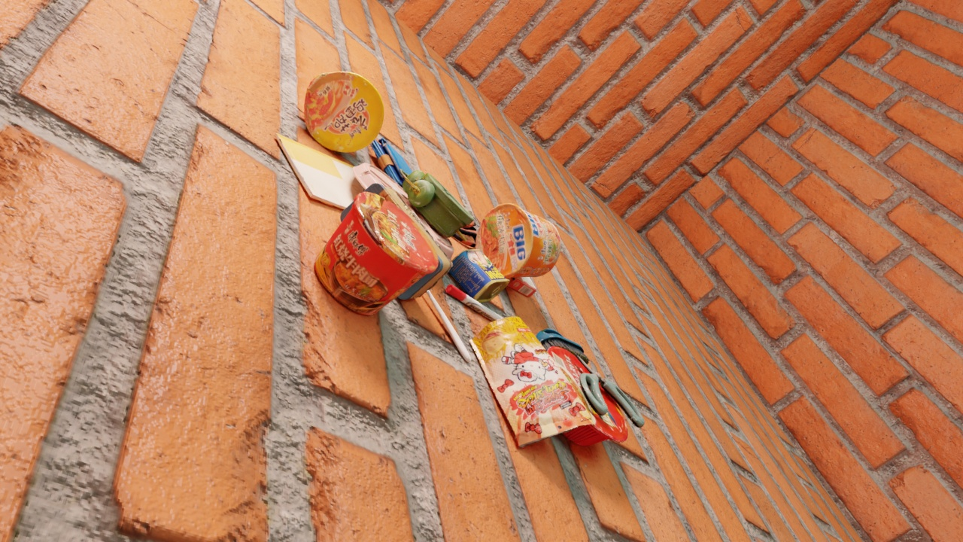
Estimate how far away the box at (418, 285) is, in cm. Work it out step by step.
Edges: (365, 188), (435, 284)
Actual span ≈ 17.5 cm
Span in pixels = sqrt((435 - 365)^2 + (284 - 188)^2) = 119 px
Focal length ≈ 690 px
Depth = focal length * actual span / span in pixels = 690 * 17.5 / 119 = 101.5 cm
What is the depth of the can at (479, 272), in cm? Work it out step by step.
Edges: (458, 254), (496, 296)
Actual span ≈ 10.2 cm
Span in pixels = sqrt((496 - 458)^2 + (296 - 254)^2) = 57 px
Depth = focal length * actual span / span in pixels = 690 * 10.2 / 57 = 123.5 cm
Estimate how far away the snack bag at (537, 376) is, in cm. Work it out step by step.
Edges: (503, 317), (558, 434)
Actual span ≈ 19.3 cm
Span in pixels = sqrt((558 - 503)^2 + (434 - 317)^2) = 129 px
Depth = focal length * actual span / span in pixels = 690 * 19.3 / 129 = 103.2 cm
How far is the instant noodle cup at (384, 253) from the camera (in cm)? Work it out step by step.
Edges: (332, 296), (411, 218)
Actual span ≈ 14.5 cm
Span in pixels = sqrt((411 - 332)^2 + (296 - 218)^2) = 111 px
Depth = focal length * actual span / span in pixels = 690 * 14.5 / 111 = 90.1 cm
